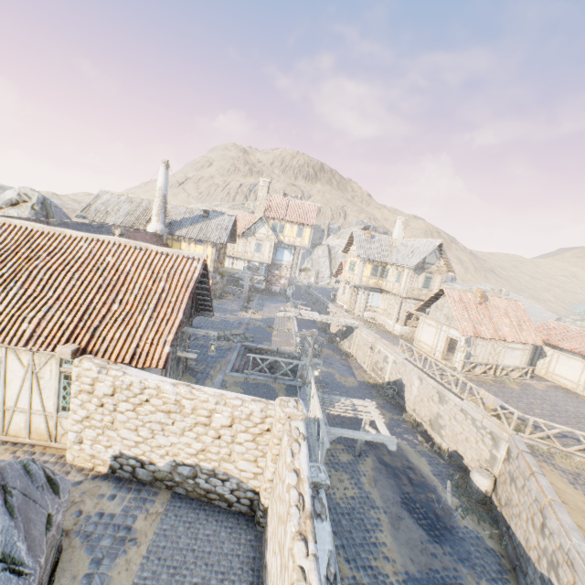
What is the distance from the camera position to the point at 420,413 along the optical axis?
20.1 m

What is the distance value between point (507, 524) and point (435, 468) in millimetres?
3702

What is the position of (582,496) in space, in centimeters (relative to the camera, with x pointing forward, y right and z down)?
(1066, 1057, 744)

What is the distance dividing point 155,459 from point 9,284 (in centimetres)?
692

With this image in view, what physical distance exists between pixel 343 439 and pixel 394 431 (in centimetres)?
392

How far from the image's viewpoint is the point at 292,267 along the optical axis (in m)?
42.5

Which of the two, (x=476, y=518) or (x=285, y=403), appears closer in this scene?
(x=285, y=403)

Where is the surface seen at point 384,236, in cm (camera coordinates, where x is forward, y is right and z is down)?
(3441, 1081, -661)

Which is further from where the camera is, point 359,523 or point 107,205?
point 107,205

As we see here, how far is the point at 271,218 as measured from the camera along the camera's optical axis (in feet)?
125

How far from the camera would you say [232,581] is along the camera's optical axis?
605 cm

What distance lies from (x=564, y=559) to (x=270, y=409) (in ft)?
33.3

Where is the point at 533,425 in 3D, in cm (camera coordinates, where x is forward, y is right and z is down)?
(1556, 1281, 708)

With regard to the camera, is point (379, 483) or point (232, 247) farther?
point (232, 247)

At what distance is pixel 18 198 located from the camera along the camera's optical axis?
22094mm

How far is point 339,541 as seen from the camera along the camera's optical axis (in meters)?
10.8

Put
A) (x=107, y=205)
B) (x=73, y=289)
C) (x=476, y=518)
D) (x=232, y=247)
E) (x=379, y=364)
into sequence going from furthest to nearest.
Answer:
(x=232, y=247), (x=107, y=205), (x=379, y=364), (x=476, y=518), (x=73, y=289)

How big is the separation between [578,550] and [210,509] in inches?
408

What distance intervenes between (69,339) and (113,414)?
8.25 feet

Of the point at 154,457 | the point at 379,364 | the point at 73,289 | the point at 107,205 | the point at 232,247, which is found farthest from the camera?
the point at 232,247

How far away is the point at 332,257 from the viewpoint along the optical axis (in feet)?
250

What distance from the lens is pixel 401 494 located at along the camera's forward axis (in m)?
13.5

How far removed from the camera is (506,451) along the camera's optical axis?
1405cm
